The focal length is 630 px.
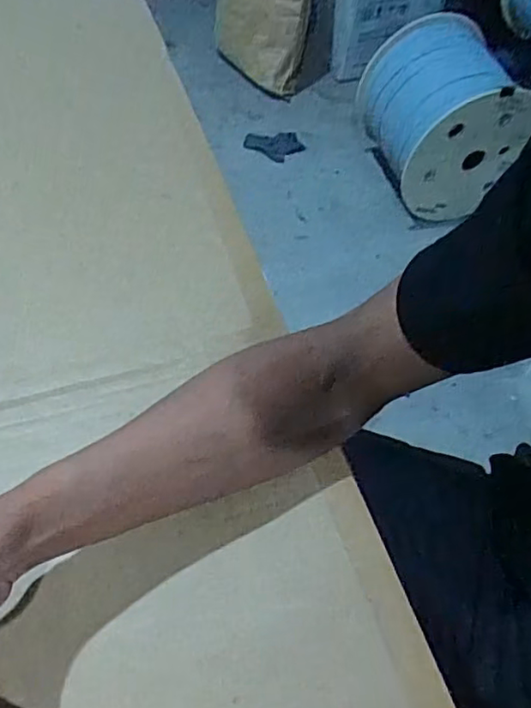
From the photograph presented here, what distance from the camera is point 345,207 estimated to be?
168.3 cm

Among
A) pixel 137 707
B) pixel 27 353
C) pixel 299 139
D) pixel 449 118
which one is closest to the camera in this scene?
pixel 137 707

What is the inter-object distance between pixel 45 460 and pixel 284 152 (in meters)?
1.520

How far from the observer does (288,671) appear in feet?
1.203

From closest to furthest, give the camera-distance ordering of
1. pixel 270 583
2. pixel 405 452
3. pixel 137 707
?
pixel 137 707 < pixel 270 583 < pixel 405 452

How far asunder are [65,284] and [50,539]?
0.852ft

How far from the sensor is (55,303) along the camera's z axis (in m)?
0.520

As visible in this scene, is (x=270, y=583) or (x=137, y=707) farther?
(x=270, y=583)

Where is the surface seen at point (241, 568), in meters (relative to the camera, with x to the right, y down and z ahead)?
(-0.016, 0.142, 0.404)

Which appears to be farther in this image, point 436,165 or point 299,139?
point 299,139

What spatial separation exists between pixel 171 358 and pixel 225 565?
6.80 inches

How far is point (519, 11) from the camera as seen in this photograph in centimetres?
164.5

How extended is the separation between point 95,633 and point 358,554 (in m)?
0.177

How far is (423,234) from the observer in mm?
1648

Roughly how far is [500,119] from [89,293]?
1260 millimetres

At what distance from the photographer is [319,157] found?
1.784 m

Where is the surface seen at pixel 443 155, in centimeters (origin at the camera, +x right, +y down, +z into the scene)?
(40.8, -45.3, 153.5)

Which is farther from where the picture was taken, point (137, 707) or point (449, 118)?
point (449, 118)

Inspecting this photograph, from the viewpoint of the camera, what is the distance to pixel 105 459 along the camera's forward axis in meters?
0.354

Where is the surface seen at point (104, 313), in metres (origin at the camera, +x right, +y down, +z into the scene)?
(-0.135, -0.033, 0.520)

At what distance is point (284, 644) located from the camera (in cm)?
37.7

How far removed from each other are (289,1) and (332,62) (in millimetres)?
205

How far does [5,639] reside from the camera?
36.3 cm
